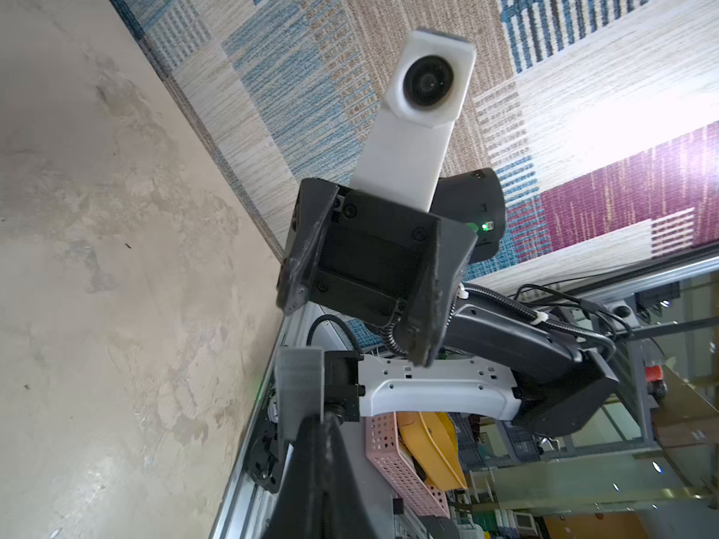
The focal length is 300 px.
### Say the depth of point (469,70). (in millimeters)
approx. 139 millimeters

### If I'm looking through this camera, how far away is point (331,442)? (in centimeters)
approx. 8.0 centimeters

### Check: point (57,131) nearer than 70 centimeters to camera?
yes

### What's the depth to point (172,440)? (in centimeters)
approx. 29.7 centimeters

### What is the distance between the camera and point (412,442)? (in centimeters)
approx. 71.8 centimeters

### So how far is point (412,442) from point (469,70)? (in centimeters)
approx. 73.5 centimeters

